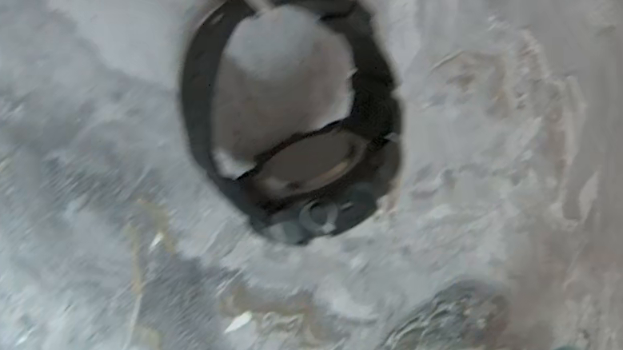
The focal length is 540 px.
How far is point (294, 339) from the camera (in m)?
0.254
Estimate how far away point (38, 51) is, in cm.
15.4
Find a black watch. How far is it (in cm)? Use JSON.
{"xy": [328, 205], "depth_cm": 16.1}
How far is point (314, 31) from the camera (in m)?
0.197
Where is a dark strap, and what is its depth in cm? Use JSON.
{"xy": [344, 16], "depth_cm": 17.1}
